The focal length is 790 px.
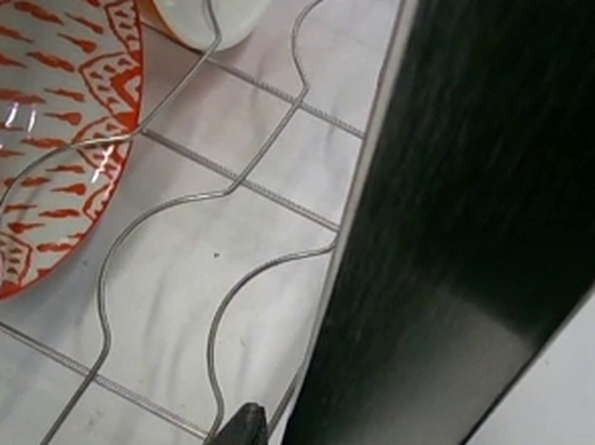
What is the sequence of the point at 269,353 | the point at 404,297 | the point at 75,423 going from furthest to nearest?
the point at 269,353 → the point at 75,423 → the point at 404,297

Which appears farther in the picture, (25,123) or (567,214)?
(25,123)

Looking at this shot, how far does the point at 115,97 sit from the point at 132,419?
114 millimetres

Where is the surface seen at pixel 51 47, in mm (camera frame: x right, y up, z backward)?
(-84, 59, -291)

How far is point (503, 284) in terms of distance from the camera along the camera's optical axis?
0.063 metres

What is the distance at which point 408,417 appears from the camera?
84 millimetres

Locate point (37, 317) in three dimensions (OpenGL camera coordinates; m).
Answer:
(-0.090, -0.034, -0.281)

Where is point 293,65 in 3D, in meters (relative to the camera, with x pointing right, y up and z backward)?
(-0.001, 0.069, -0.367)

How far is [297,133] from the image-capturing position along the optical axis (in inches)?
13.53

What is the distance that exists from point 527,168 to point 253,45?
0.325 meters

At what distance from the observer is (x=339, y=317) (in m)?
0.076

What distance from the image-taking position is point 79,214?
11.56 inches

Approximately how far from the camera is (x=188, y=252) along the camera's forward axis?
0.302m

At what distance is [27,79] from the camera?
292 millimetres

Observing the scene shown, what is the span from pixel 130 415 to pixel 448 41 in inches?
9.24

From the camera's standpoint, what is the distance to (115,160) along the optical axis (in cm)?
30.0

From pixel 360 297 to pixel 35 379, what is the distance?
22.1 cm

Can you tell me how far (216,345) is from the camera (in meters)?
0.283

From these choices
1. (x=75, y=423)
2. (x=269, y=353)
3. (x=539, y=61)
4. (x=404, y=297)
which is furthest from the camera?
(x=269, y=353)

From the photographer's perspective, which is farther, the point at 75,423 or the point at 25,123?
the point at 25,123

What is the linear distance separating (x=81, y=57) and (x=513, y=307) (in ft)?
0.832

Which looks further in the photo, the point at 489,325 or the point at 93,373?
the point at 93,373
